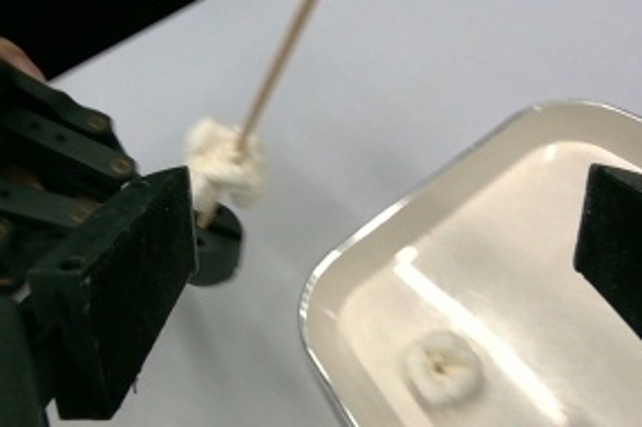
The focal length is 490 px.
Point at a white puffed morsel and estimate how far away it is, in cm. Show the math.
Position in the image: (224, 168)
Edge pixels: (186, 165), (262, 165)
Size in the image = 262 - 186 = 76 px
Real size ≈ 2.0 cm
Distance = focal length * real size / size in the image = 490 * 2.0 / 76 = 12.9 cm
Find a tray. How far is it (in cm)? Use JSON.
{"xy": [455, 264], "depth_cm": 18.6}
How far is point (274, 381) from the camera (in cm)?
17.9
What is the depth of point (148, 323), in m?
0.079
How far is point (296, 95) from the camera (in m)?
0.301
